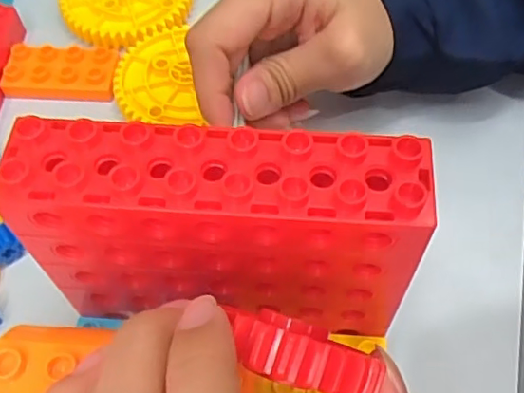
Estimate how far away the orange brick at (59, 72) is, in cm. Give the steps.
Edges: (3, 70), (114, 75)
Physical size ≈ 6.4 cm
Apparent size = √((114 - 3)² + (75 - 70)²) = 111 px
Focal length ≈ 570 px
Depth = focal length · physical size / apparent size = 570 · 6.4 / 111 = 32.9 cm
